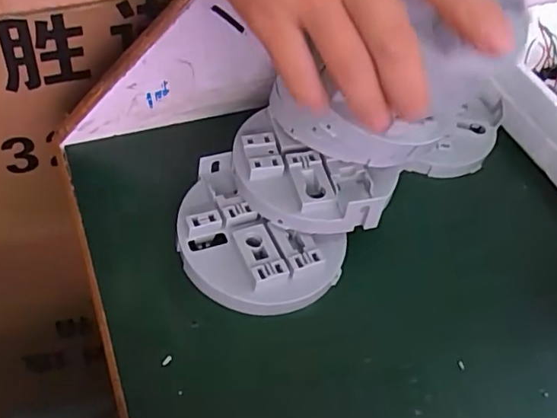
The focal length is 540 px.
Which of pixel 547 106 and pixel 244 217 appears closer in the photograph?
pixel 244 217

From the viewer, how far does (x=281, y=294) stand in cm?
30.9

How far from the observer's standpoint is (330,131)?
30.3 centimetres

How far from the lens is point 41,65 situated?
0.386 meters

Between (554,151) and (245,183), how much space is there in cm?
22.3

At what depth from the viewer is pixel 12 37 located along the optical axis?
360 mm

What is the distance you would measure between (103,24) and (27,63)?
6.5cm

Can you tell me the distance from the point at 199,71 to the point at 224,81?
0.024m

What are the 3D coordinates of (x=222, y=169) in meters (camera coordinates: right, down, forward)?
(-0.039, -0.028, 0.356)

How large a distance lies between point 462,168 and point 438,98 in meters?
0.136

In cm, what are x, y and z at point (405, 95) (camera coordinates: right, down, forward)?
(6.0, -5.5, 26.3)

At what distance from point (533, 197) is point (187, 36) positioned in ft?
0.882

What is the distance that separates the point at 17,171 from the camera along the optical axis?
0.455 meters

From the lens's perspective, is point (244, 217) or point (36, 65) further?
point (36, 65)

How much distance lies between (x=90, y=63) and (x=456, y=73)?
10.91 inches

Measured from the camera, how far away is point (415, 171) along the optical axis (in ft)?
1.315

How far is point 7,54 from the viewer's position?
0.368m

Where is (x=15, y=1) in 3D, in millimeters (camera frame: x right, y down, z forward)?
(-177, -140, 333)

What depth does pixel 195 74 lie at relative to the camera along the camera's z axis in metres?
0.366

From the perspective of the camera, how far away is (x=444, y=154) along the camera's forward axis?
1.315ft
